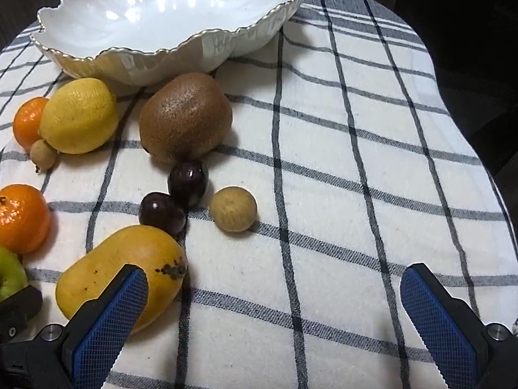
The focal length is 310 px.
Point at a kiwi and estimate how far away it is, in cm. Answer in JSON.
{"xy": [187, 119], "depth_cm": 17.6}
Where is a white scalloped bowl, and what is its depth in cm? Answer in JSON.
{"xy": [150, 19], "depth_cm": 31.1}
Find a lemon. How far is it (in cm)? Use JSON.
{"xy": [78, 119], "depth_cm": 17.4}
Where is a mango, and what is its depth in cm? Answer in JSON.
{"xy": [145, 246], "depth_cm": 13.2}
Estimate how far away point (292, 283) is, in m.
0.163
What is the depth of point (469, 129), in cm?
49.5
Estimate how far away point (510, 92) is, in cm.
37.0
